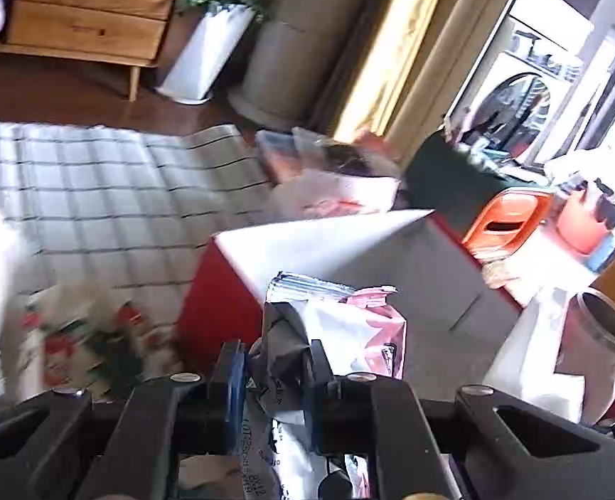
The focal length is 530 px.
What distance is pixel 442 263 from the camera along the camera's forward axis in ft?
1.77

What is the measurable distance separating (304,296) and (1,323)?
26.4 centimetres

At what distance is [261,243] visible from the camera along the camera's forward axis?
1.348 feet

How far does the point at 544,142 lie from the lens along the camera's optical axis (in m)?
2.32

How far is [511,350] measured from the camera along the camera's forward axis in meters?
0.23

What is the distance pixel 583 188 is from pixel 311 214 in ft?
7.79

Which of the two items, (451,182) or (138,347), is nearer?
(138,347)

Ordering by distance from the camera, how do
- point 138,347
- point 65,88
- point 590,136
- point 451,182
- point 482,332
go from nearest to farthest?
point 138,347 → point 482,332 → point 451,182 → point 65,88 → point 590,136

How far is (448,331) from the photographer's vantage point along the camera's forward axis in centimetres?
54.5

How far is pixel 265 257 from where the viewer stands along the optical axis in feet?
1.40

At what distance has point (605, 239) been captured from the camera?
2.38m

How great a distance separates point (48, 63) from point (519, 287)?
164.1 cm

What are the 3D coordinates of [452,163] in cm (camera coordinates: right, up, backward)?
(18.3, 10.6, -64.7)

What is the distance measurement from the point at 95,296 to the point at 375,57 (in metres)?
1.46

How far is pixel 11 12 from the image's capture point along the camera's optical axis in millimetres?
1259

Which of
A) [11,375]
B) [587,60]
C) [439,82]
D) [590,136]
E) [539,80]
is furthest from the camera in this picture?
[590,136]

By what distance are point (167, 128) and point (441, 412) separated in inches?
66.35

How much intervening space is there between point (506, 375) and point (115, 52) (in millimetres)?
1604

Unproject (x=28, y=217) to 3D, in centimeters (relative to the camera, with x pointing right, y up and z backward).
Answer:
(-25.7, 2.8, -44.5)

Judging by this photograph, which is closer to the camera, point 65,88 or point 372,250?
point 372,250

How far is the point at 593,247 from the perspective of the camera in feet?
8.03

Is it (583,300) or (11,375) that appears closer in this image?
(11,375)

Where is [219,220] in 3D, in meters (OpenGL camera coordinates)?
(-0.093, 0.031, -0.558)
